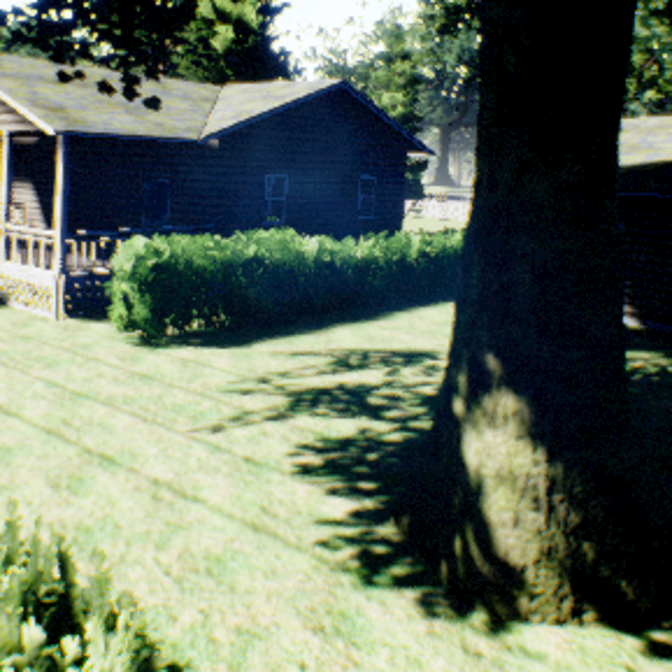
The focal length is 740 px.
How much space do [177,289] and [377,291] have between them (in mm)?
7026

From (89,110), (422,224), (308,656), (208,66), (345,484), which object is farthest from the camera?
(422,224)

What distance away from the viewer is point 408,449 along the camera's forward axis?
11.1 meters

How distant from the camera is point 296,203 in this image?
2365cm

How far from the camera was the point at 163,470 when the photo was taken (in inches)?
389

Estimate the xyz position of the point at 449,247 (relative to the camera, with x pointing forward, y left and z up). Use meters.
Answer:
(24.83, -3.75, 3.07)

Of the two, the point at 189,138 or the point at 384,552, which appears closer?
the point at 384,552

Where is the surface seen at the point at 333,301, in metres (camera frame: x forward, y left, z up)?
(19.85, 0.09, 1.04)

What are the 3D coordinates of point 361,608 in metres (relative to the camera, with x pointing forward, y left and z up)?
(7.34, -0.20, -2.34)

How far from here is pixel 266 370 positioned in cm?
1449

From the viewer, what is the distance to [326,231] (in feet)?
82.6

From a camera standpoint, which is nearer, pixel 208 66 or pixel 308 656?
pixel 308 656

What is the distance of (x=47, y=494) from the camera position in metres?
9.07

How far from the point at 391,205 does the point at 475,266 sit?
21496 mm

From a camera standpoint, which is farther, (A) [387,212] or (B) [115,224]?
(A) [387,212]

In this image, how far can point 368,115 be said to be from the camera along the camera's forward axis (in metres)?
26.0

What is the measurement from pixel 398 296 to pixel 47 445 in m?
13.5

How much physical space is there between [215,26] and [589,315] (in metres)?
33.4

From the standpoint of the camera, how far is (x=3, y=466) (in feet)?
31.9

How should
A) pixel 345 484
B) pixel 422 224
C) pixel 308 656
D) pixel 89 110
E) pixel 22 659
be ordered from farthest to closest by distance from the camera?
pixel 422 224, pixel 89 110, pixel 345 484, pixel 308 656, pixel 22 659

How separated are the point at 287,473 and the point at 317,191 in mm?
15777

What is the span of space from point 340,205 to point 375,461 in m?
16.2

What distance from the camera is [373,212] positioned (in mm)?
27245
